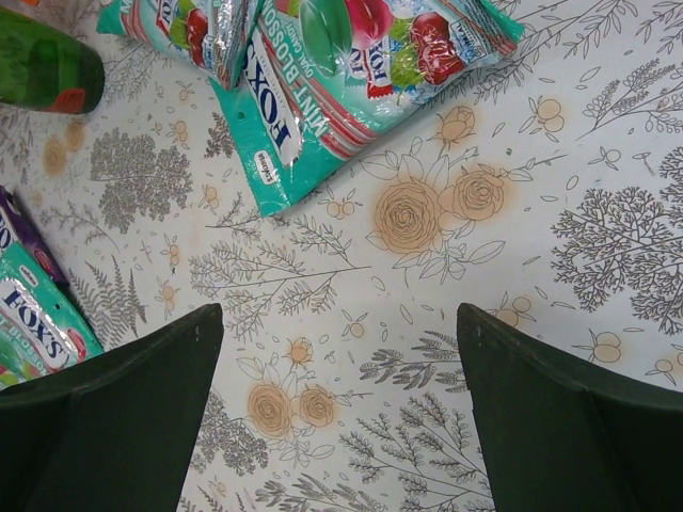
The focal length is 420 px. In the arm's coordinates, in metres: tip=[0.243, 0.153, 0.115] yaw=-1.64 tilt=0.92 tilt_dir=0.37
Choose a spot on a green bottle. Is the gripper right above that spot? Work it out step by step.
Green bottle: pixel (50, 74)
Spot straight below the gripper: (428, 283)
Gap right in the picture ≈ -0.287 m
Gap up in the picture ≈ 0.152 m
Picture right, in the arm's axes = (cos(yaw), sin(yaw)) = (cos(-1.64), sin(-1.64)) = (-0.069, -0.998)
Picture up, in the arm's axes = (-sin(yaw), cos(yaw)) = (0.998, -0.069)
Move = gap right × picture right + gap up × picture up = -0.287 × (-0.069, -0.998) + 0.152 × (0.998, -0.069) = (0.171, 0.276) m
Goal = tip + move = (0.243, 0.153) + (0.171, 0.276) = (0.414, 0.429) m
Length of the move = √(0.171² + 0.276²) = 0.325 m
Lined up (within 0.02 m)? 0.325 ≥ 0.02, so no
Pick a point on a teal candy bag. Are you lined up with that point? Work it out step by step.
Teal candy bag: pixel (337, 69)
Spot straight below the gripper: (428, 283)
Gap right in the picture ≈ -0.041 m
Gap up in the picture ≈ 0.115 m
Picture right, in the arm's axes = (cos(yaw), sin(yaw)) = (cos(-1.64), sin(-1.64)) = (-0.069, -0.998)
Picture up, in the arm's axes = (-sin(yaw), cos(yaw)) = (0.998, -0.069)
Move = gap right × picture right + gap up × picture up = -0.041 × (-0.069, -0.998) + 0.115 × (0.998, -0.069) = (0.118, 0.033) m
Goal = tip + move = (0.243, 0.153) + (0.118, 0.033) = (0.361, 0.186) m
Length of the move = √(0.118² + 0.033²) = 0.123 m
Lined up (within 0.02 m)? 0.123 ≥ 0.02, so no
